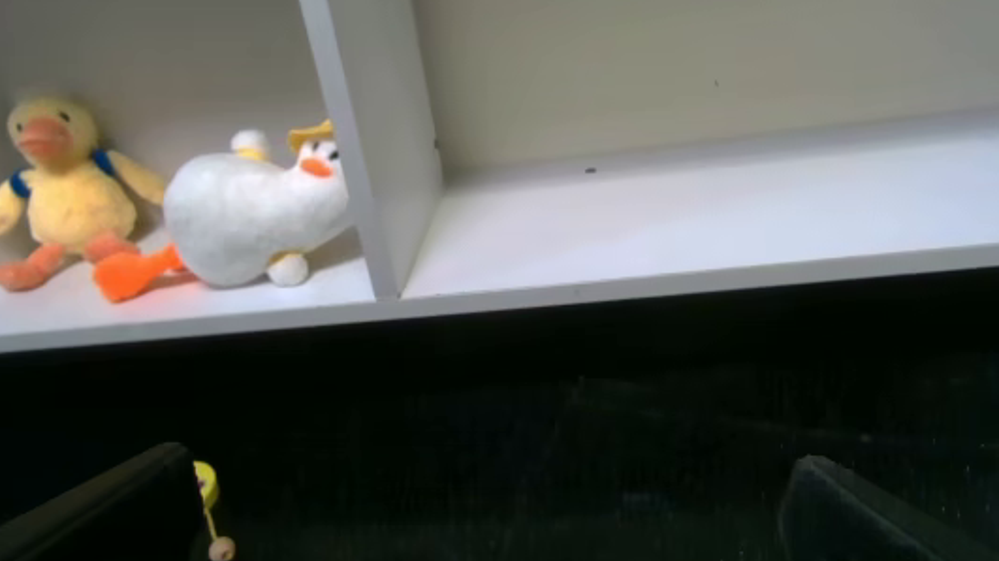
Aiming the tool tip at the white divider located at [364, 106] without moving forward requires 6.5 cm to the left and 0.4 cm up.
Measured along the approach axis, the fingertips are short of the white divider located at [364, 106] by 22.0 cm.
